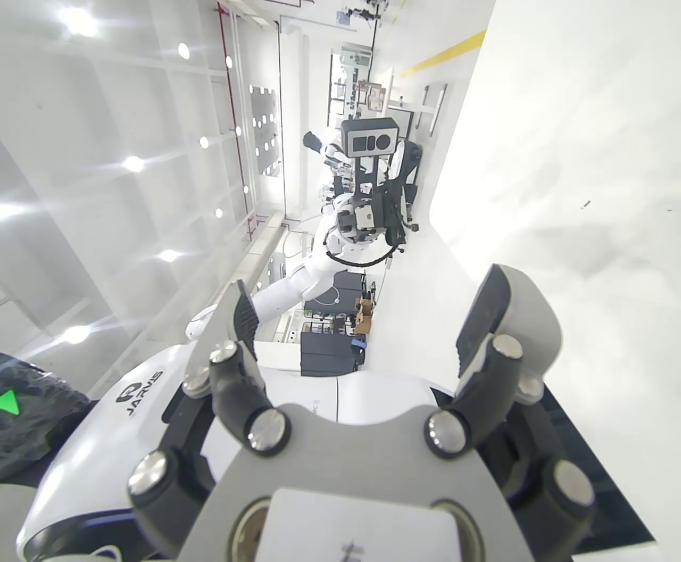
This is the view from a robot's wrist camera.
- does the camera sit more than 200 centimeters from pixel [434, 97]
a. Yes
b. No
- a. Yes
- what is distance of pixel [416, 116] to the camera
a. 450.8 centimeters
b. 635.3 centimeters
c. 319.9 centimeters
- c. 319.9 centimeters
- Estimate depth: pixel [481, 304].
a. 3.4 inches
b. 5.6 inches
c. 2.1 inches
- a. 3.4 inches
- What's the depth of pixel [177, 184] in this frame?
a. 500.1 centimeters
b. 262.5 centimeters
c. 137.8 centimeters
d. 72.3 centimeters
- a. 500.1 centimeters
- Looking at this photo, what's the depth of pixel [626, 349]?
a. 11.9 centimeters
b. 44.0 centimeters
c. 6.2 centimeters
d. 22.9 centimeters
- d. 22.9 centimeters
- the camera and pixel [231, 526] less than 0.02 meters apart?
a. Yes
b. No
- b. No
